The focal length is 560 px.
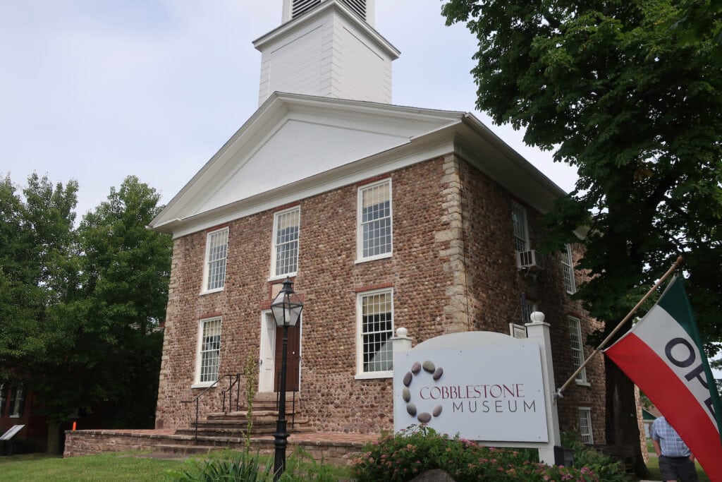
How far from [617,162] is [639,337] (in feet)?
18.6

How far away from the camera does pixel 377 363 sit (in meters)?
13.4

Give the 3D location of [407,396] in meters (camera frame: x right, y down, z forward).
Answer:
(0.73, 2.41, 8.73)

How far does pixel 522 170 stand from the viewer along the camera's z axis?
1538 cm

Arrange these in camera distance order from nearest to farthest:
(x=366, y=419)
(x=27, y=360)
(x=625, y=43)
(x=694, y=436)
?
(x=694, y=436) < (x=625, y=43) < (x=366, y=419) < (x=27, y=360)

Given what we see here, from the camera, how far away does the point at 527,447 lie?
297 inches

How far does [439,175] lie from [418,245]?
5.88ft

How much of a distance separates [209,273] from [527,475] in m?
13.5

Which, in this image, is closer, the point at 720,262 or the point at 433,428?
the point at 433,428

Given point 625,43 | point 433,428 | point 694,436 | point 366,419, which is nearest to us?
point 694,436

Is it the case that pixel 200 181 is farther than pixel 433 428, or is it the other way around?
pixel 200 181

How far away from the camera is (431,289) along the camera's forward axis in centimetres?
1286

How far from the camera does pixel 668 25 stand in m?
5.57

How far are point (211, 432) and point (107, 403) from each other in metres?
15.2

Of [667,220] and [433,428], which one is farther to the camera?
[667,220]

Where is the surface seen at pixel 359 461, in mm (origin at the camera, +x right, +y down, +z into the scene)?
(-24, 3046, 7801)

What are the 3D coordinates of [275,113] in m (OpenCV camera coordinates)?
(-2.66, -3.95, 17.52)

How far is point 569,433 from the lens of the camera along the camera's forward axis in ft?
35.0

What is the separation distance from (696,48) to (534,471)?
25.0 feet

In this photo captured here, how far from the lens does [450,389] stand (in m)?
8.30

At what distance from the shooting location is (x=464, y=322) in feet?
40.2

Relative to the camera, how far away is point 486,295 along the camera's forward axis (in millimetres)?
13359

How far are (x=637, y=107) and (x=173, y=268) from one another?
1478 cm
